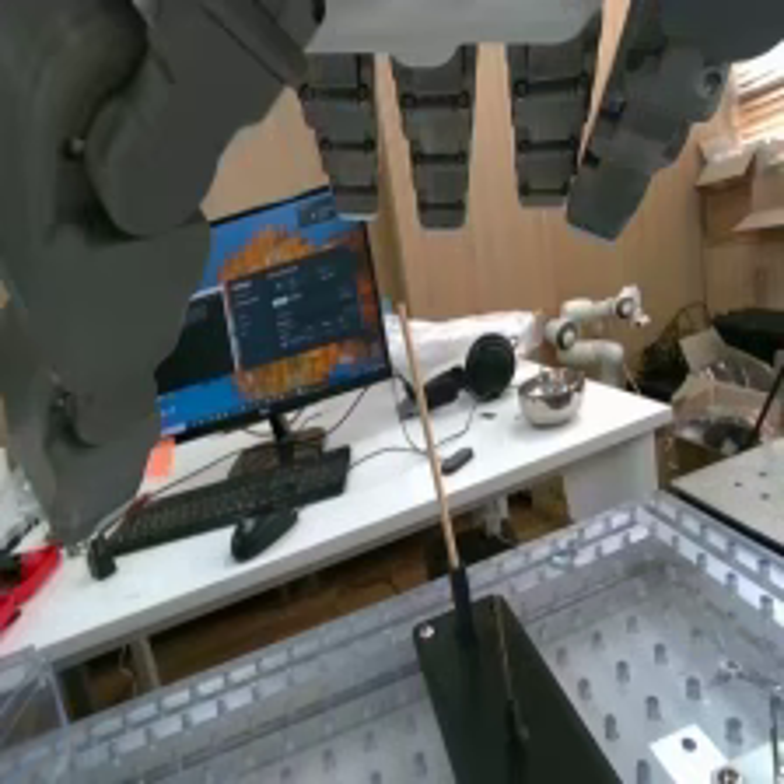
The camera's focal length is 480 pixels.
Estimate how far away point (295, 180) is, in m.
2.58
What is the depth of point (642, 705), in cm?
25.2
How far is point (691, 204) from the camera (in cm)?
294.8
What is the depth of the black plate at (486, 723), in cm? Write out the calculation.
True span ≈ 6.9 cm
Endpoints: (445, 750), (554, 681)
Span in the image = √((554 - 445)² + (750 - 681)²) = 129 px
Depth = focal length × true span / span in the image = 480 × 6.9 / 129 = 25.7 cm
